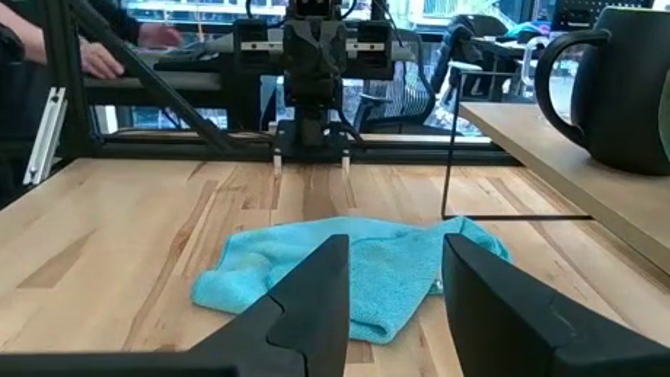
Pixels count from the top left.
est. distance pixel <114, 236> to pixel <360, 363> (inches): 13
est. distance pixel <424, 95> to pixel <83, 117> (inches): 101
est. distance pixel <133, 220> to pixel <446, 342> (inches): 15
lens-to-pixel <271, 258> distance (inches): 18
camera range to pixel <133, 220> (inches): 22
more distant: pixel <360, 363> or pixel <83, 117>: pixel <83, 117>
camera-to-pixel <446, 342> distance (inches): 15
